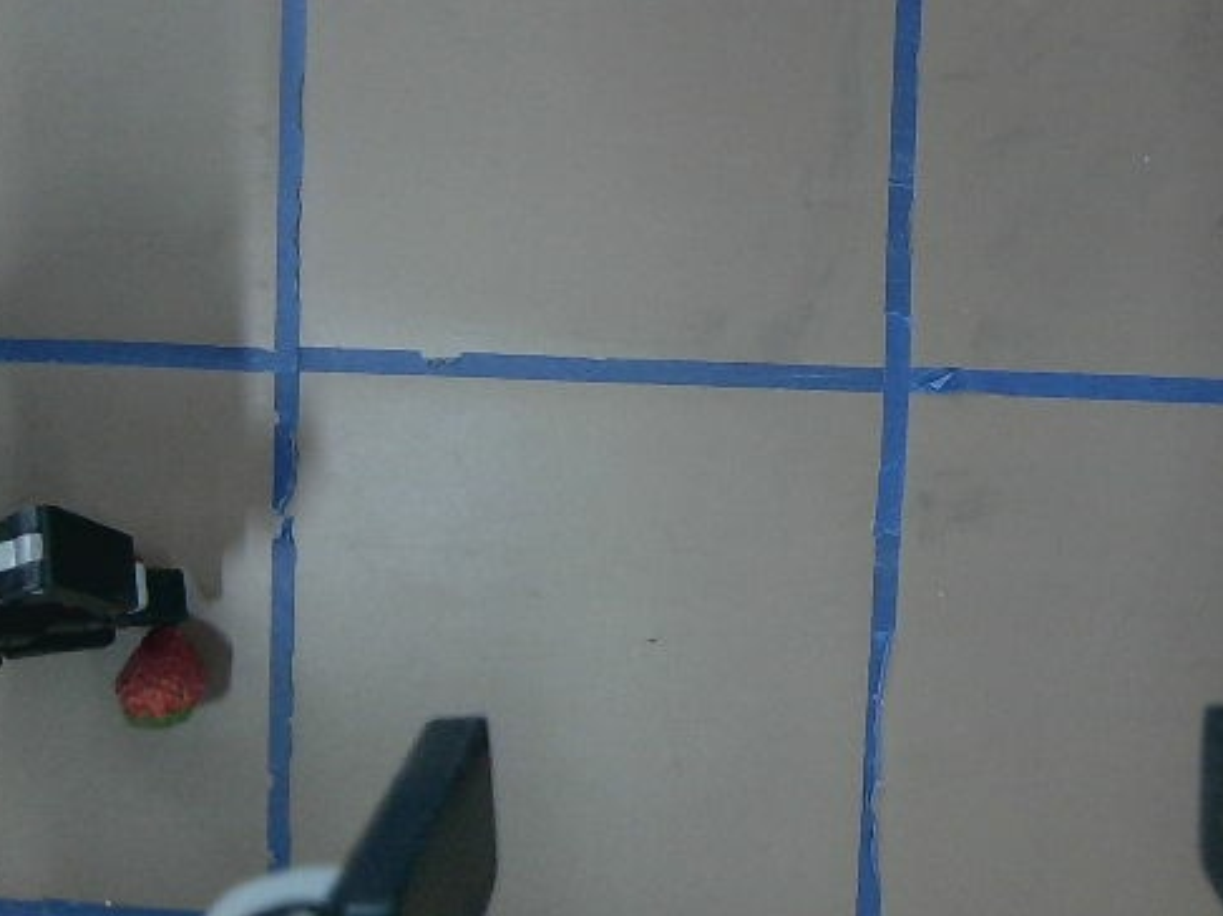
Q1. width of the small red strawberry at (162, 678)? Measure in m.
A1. 0.030

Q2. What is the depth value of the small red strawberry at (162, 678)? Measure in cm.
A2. 45.5

